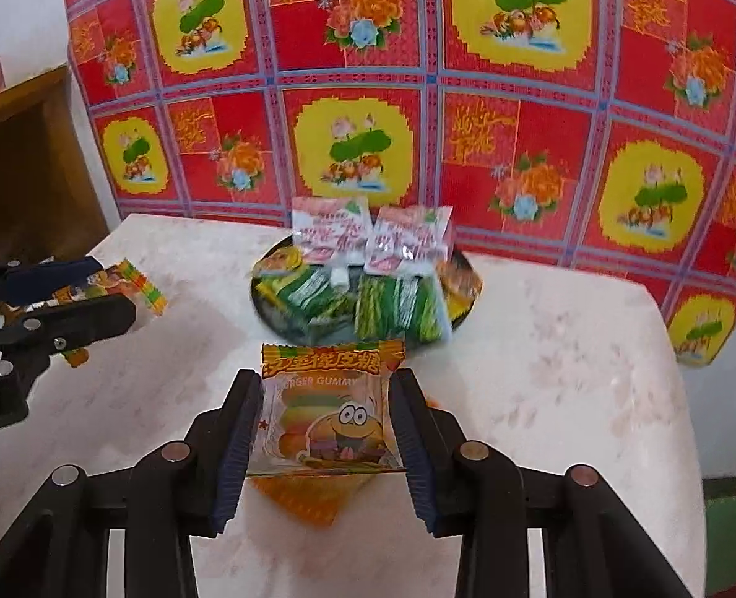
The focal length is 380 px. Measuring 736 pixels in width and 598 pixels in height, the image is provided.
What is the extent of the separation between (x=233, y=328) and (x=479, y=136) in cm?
25.5

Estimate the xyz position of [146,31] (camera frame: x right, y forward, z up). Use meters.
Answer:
(-0.228, 0.276, 0.284)

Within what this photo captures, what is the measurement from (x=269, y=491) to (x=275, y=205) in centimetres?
30.4

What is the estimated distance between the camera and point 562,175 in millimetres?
292

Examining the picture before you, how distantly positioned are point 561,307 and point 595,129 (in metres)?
0.153

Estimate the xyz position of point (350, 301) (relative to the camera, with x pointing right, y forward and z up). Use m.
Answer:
(-0.011, 0.249, -0.002)

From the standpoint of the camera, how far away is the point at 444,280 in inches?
10.46

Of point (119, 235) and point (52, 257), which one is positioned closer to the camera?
point (119, 235)

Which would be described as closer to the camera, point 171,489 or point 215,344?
point 171,489

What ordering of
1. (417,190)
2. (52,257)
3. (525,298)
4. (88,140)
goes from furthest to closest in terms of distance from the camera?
(52,257)
(88,140)
(417,190)
(525,298)

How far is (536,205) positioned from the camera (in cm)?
31.8

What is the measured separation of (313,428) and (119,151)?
48.3 cm

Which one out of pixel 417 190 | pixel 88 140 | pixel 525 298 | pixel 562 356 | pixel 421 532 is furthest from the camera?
pixel 88 140

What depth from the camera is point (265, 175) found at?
0.373 m

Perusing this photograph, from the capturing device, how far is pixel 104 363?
24.3 centimetres

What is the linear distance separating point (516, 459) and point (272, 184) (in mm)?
339

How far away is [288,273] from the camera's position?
257 millimetres

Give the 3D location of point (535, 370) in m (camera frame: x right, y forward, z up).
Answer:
(0.115, 0.240, -0.049)

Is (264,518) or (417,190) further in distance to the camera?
(417,190)

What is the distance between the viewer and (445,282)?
10.36 inches

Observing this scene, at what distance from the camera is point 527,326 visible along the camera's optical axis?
272mm

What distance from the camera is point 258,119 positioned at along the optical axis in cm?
33.1

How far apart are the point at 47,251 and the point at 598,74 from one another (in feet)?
2.774
